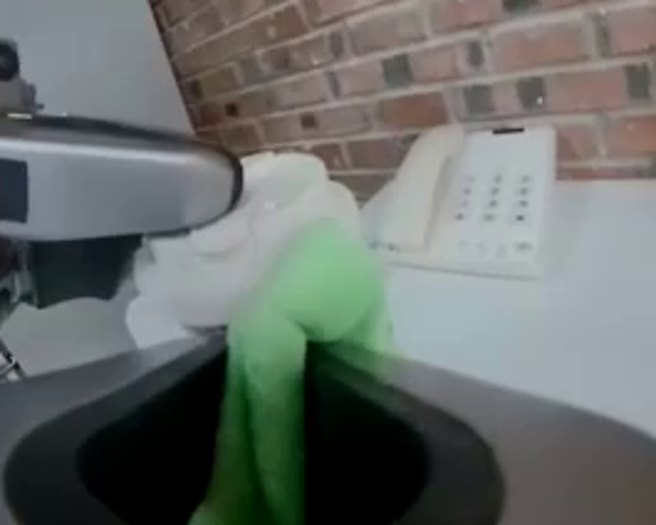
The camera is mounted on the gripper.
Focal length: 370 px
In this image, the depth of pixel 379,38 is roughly 44.2 centimeters.
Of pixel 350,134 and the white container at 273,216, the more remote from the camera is pixel 350,134.
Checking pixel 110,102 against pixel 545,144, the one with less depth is pixel 545,144.
